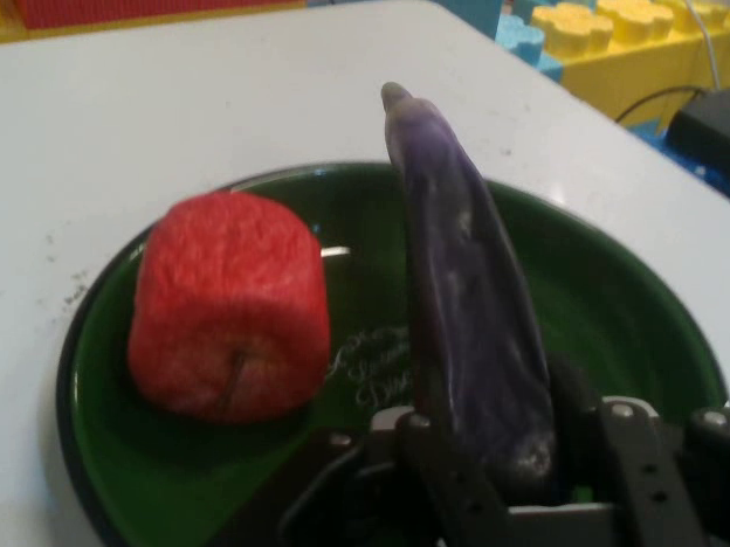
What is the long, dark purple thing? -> It looks like an eggplant.
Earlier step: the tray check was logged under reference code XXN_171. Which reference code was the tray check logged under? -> The tray check was logged under XXN_171.
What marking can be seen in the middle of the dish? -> Pale cursive lettering
If I'm looking through this camera, how far away is the point at [160, 130]? -> 39.8cm
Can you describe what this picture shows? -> A robot gripper is at a long purple eggplant over a green dish that also holds a wrinkled red fruit-like object, on a white table with large toy bricks behind it.
Give me the range from the camera to the point at [98, 189]. -> 35.1cm
